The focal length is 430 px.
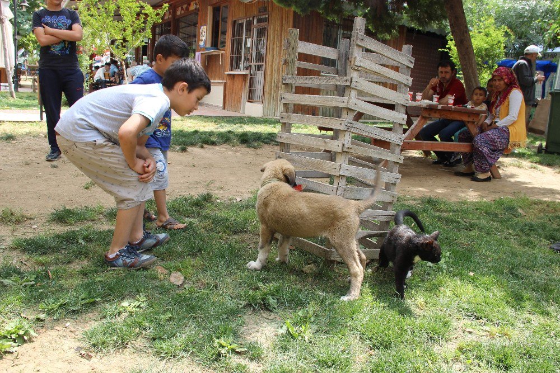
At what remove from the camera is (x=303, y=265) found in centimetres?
355

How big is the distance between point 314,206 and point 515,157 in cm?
812

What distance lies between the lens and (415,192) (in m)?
6.25

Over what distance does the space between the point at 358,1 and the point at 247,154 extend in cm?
407

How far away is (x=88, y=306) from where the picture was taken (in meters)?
2.67

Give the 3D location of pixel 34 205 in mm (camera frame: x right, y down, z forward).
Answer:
(-2593, 201, 4543)

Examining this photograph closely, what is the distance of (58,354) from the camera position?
2244mm

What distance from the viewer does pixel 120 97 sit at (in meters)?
2.91

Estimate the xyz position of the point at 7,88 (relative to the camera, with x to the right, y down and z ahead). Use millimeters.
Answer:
(-12270, -4439, 19375)

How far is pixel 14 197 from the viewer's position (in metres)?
4.72

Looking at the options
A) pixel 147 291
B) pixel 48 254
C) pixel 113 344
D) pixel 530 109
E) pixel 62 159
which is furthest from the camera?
pixel 530 109

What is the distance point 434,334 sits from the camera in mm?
2701

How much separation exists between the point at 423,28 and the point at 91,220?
27.8 feet

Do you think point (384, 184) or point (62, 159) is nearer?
point (384, 184)

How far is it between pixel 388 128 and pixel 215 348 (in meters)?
10.1

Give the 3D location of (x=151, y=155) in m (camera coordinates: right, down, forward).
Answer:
(-1.05, -0.25, 3.52)

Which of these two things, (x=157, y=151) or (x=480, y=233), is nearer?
(x=157, y=151)

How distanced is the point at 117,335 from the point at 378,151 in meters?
2.46

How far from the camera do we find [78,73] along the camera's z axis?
6.21 metres

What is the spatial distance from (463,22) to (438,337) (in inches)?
314

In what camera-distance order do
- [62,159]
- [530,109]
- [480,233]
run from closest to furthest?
[480,233]
[62,159]
[530,109]

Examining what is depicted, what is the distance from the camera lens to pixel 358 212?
3092 millimetres

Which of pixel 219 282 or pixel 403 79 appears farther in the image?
pixel 403 79
